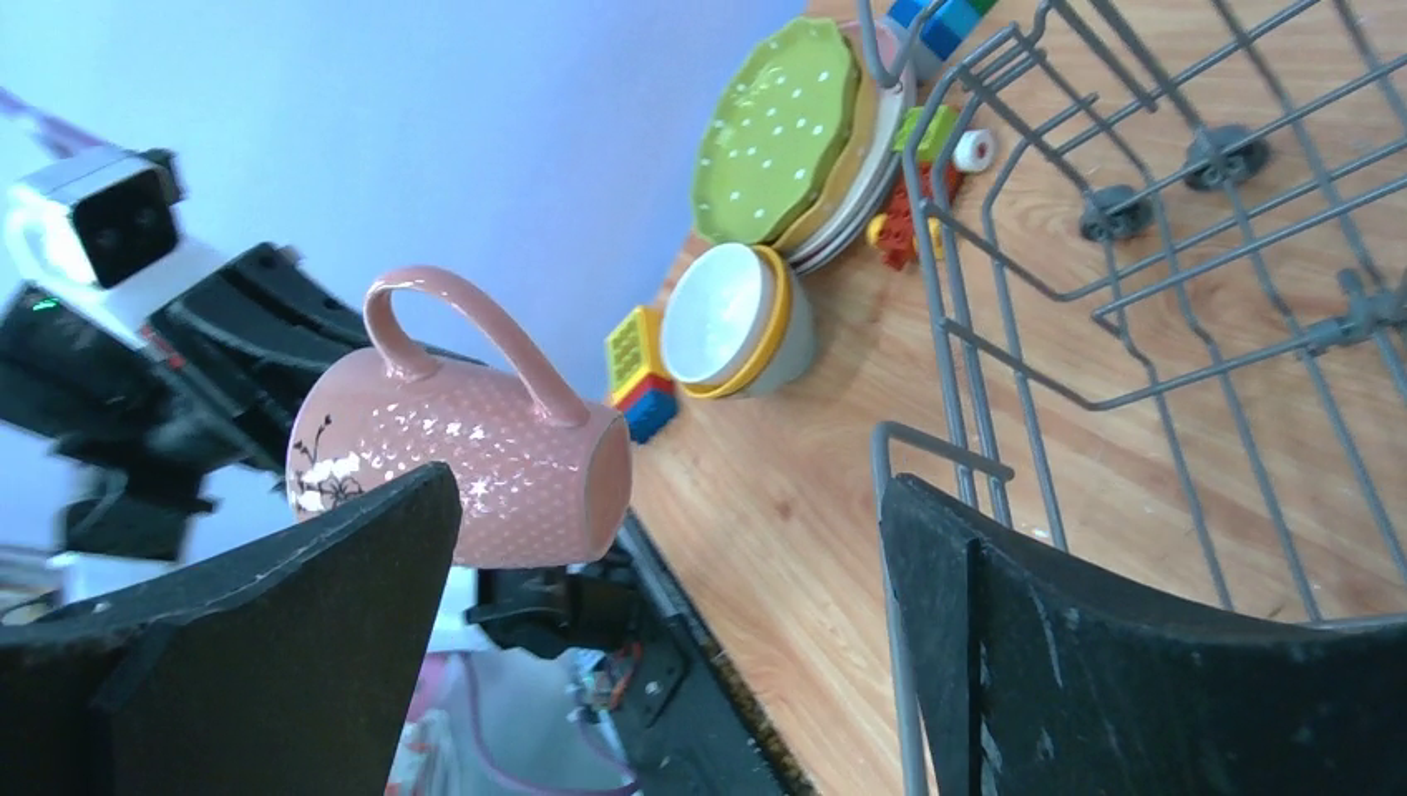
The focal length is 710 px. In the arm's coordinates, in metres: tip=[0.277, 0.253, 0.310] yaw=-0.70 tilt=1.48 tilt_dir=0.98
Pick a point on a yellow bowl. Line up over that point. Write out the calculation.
Yellow bowl: at (701, 390)
Going straight down, the gripper lands at: (1194, 659)
Error right in the picture ≈ -0.238 m
Error up in the picture ≈ 0.218 m
Picture right, in the arm's axes = (cos(yaw), sin(yaw)) = (cos(-0.70), sin(-0.70)) = (0.765, -0.644)
Picture up, in the arm's axes = (-sin(yaw), cos(yaw)) = (0.644, 0.765)
Move = error right × picture right + error up × picture up = -0.238 × (0.765, -0.644) + 0.218 × (0.644, 0.765) = (-0.042, 0.320) m
Target = tip + move = (0.277, 0.253) + (-0.042, 0.320) = (0.235, 0.573) m
Length of the move = √((-0.042)² + 0.320²) = 0.323 m
Already lined up (within 0.02 m)? 0.323 ≥ 0.02, so no
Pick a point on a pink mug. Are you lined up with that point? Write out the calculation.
Pink mug: at (407, 407)
Going straight down, the gripper lands at: (1194, 659)
Error right in the picture ≈ -0.111 m
Error up in the picture ≈ 0.058 m
Picture right, in the arm's axes = (cos(yaw), sin(yaw)) = (cos(-0.70), sin(-0.70)) = (0.765, -0.644)
Picture up, in the arm's axes = (-sin(yaw), cos(yaw)) = (0.644, 0.765)
Move = error right × picture right + error up × picture up = -0.111 × (0.765, -0.644) + 0.058 × (0.644, 0.765) = (-0.048, 0.116) m
Target = tip + move = (0.277, 0.253) + (-0.048, 0.116) = (0.229, 0.369) m
Length of the move = √((-0.048)² + 0.116²) = 0.126 m
Lined up (within 0.02 m)? 0.126 ≥ 0.02, so no
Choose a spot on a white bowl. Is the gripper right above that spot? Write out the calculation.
White bowl: at (720, 299)
Going straight down, the gripper lands at: (1194, 659)
Error right in the picture ≈ -0.204 m
Error up in the picture ≈ 0.279 m
Picture right, in the arm's axes = (cos(yaw), sin(yaw)) = (cos(-0.70), sin(-0.70)) = (0.765, -0.644)
Picture up, in the arm's axes = (-sin(yaw), cos(yaw)) = (0.644, 0.765)
Move = error right × picture right + error up × picture up = -0.204 × (0.765, -0.644) + 0.279 × (0.644, 0.765) = (0.024, 0.345) m
Target = tip + move = (0.277, 0.253) + (0.024, 0.345) = (0.301, 0.598) m
Length of the move = √(0.024² + 0.345²) = 0.346 m
Lined up (within 0.02 m)? 0.346 ≥ 0.02, so no
